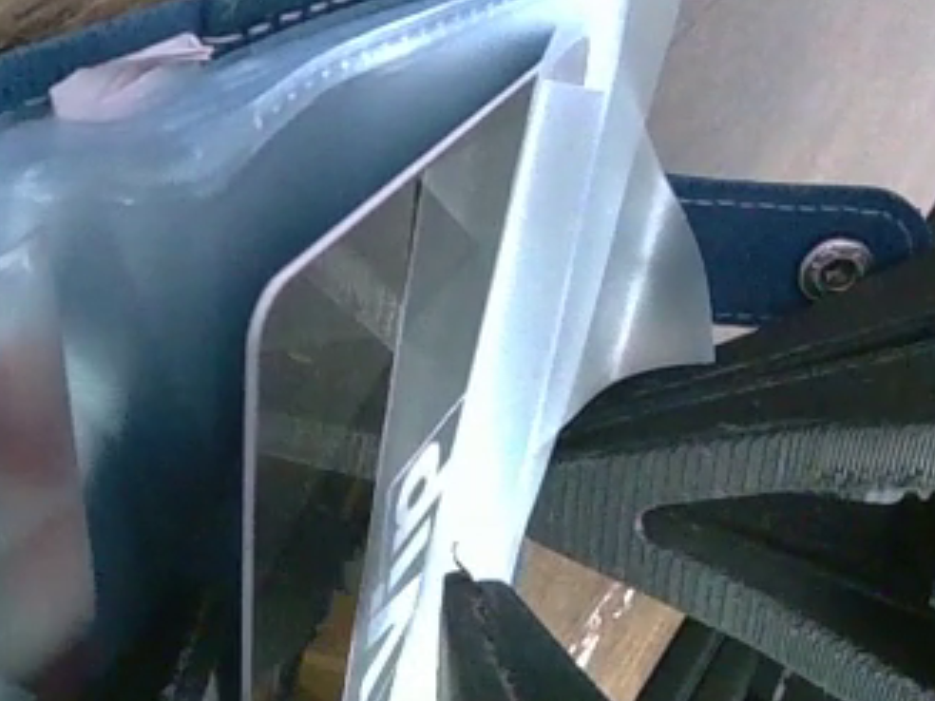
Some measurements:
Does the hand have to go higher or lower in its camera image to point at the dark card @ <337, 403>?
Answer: up
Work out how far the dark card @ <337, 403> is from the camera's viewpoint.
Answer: 8.8 cm
